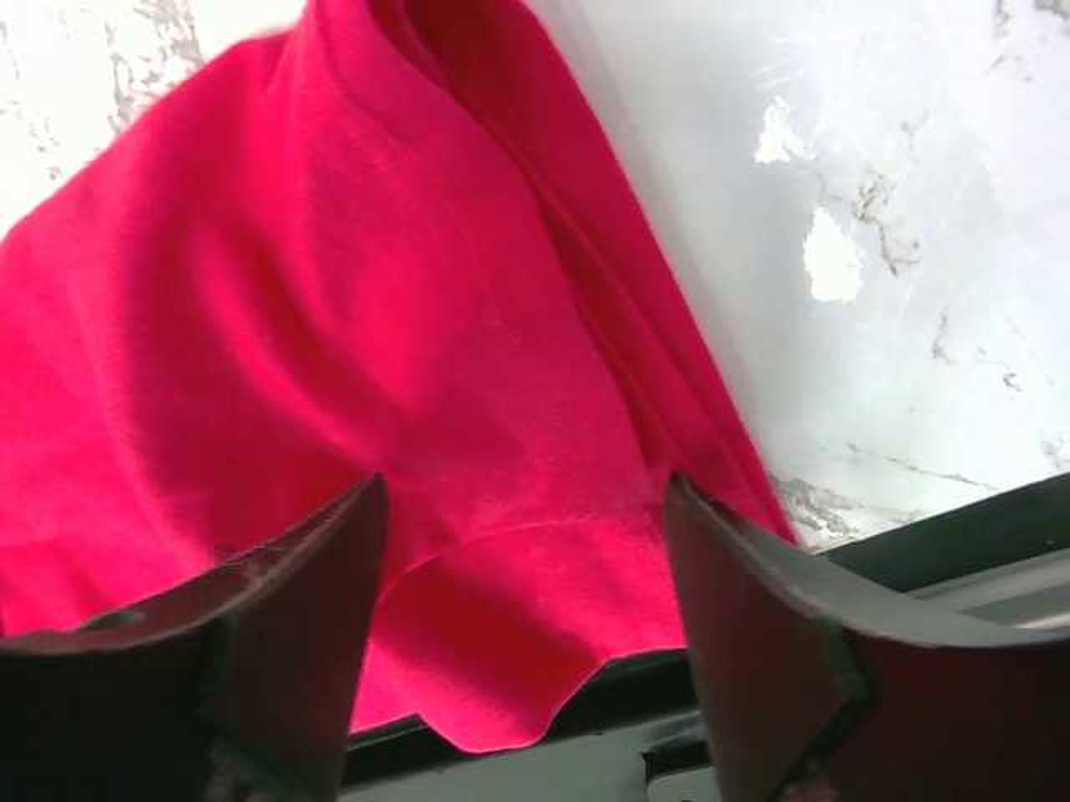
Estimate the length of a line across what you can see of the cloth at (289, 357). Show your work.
Actual span ≈ 16.4 cm
Edge pixels: (160, 99), (486, 751)
Span in the image = √((486 - 160)² + (751 - 99)²) = 729 px
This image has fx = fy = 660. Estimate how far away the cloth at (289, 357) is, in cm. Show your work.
Depth = focal length · actual span / span in the image = 660 · 16.4 / 729 = 14.8 cm
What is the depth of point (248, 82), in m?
0.126
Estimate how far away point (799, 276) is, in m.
0.127
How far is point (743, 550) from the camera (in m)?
0.098
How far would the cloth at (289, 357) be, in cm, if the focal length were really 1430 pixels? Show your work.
Depth = focal length · actual span / span in the image = 1430 · 16.4 / 729 = 32.2 cm
